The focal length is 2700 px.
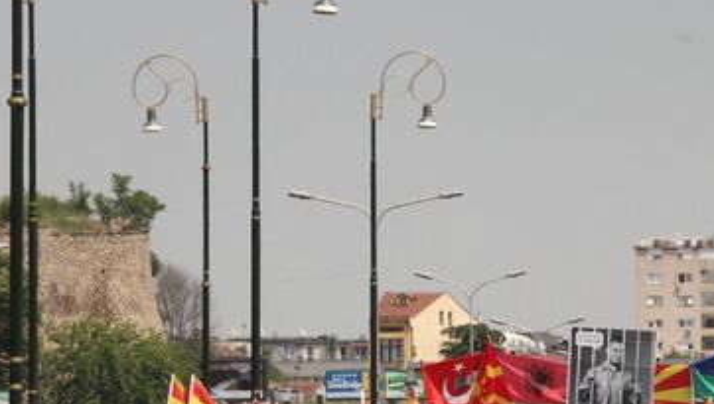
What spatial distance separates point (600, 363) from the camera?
114ft

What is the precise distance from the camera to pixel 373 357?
202 ft

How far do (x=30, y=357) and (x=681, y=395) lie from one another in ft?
29.3

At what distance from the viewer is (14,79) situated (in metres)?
32.0

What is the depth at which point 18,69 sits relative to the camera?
105ft

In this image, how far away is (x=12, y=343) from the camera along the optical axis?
31.7 m

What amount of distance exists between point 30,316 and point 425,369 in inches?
227

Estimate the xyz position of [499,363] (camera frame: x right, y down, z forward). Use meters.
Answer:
(1.97, 2.23, 37.30)

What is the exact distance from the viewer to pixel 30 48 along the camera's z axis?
37701 mm

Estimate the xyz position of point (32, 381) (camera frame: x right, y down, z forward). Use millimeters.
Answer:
(-4207, 2327, 35034)

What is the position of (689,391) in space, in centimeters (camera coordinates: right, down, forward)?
(451, 257, 3662)

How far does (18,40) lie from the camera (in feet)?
105

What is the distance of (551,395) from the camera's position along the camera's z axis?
40028mm

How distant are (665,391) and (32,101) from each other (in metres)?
9.76

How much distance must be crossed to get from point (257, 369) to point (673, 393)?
1273 cm

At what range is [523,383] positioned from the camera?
132ft
